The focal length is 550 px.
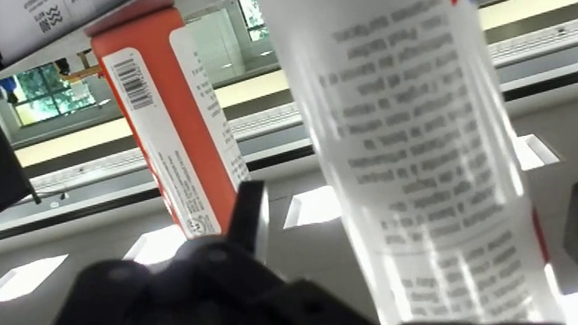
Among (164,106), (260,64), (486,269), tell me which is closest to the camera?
(486,269)

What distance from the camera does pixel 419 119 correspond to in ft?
0.395

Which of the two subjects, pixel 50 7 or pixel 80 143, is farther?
pixel 80 143

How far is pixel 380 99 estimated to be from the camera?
0.395ft

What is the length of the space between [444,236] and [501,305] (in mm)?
23

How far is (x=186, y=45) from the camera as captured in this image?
0.292 metres

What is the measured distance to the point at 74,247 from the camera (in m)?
4.115

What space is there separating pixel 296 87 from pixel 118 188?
4.555m

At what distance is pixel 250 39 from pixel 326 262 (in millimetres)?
2917

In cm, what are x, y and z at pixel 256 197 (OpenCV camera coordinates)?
(-0.8, 0.9, 14.3)

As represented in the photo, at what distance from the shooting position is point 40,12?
0.247m

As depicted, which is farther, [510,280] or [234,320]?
[510,280]

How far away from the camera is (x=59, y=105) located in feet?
17.509

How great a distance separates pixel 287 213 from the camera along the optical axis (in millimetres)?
3752

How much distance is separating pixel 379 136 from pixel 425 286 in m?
0.039

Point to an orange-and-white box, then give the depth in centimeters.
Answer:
(167,110), 29.0 centimeters

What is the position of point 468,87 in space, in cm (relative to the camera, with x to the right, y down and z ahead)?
(4.0, -1.7, 12.1)

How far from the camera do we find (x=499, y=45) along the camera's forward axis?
4296 mm
